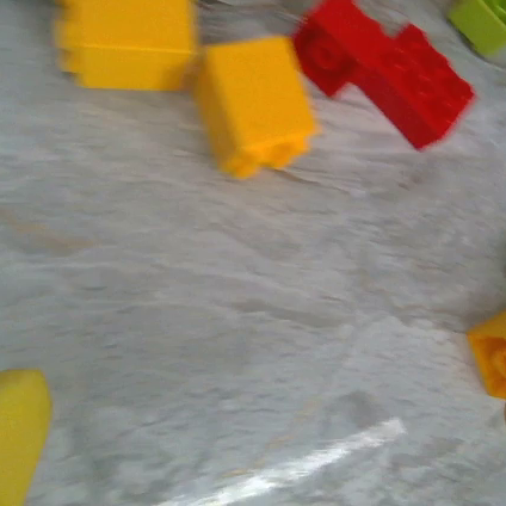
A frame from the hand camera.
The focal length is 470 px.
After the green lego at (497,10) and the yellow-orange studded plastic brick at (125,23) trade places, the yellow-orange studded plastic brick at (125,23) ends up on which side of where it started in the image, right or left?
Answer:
right
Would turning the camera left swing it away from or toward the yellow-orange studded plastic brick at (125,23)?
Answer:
toward
